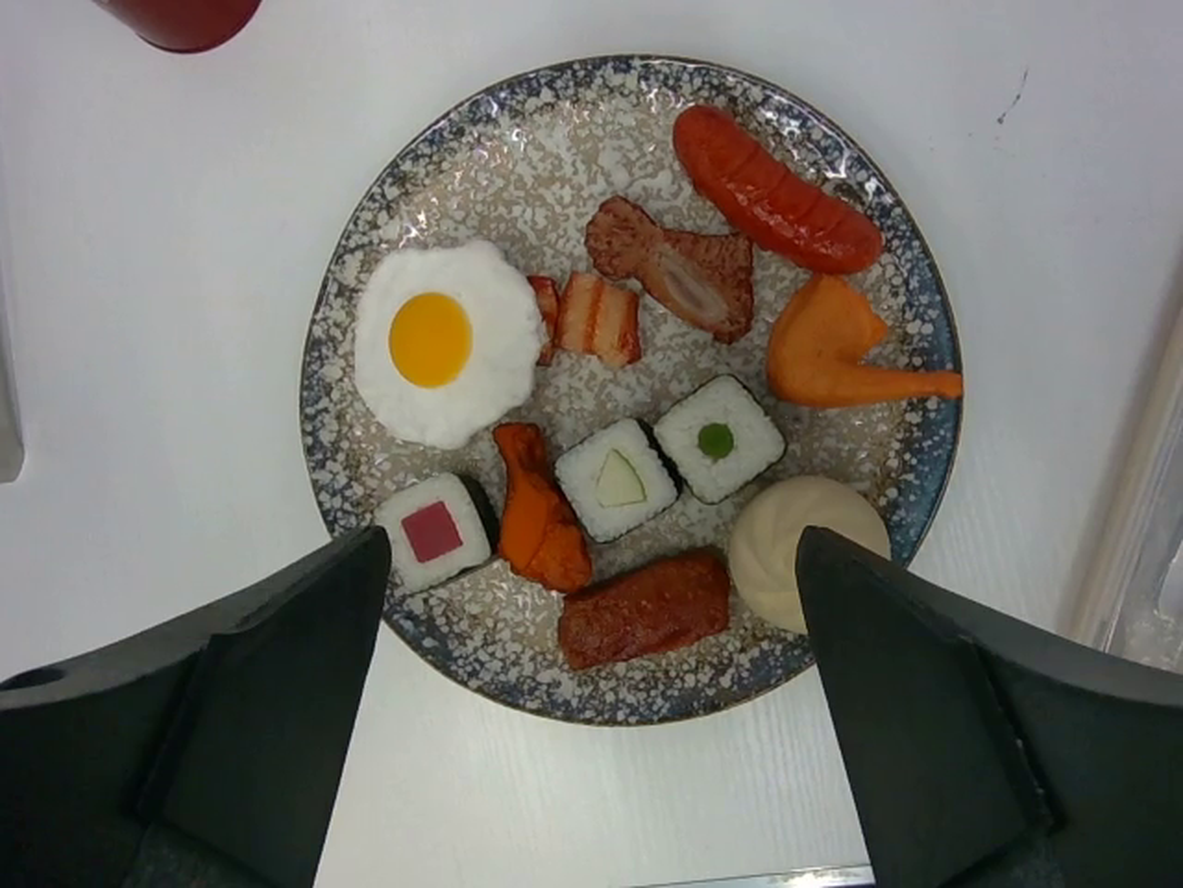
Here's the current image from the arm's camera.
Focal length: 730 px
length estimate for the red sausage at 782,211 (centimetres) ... 9.1
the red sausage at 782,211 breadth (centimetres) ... 2.7
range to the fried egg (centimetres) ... 29.8
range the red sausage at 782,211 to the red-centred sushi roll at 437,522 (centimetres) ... 18.2
